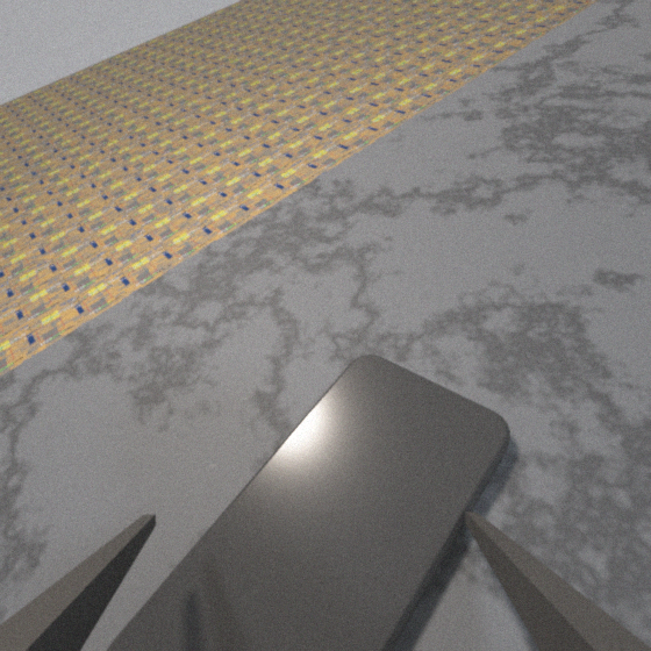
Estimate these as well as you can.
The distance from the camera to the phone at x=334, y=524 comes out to sixteen centimetres.
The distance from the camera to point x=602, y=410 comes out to seventeen centimetres.
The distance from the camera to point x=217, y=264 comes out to twenty-nine centimetres.
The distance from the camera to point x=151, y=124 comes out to two hundred fifty-five centimetres.
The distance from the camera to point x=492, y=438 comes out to seventeen centimetres.
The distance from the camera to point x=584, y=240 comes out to twenty-four centimetres.
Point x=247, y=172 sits one hundred ninety-four centimetres from the camera.
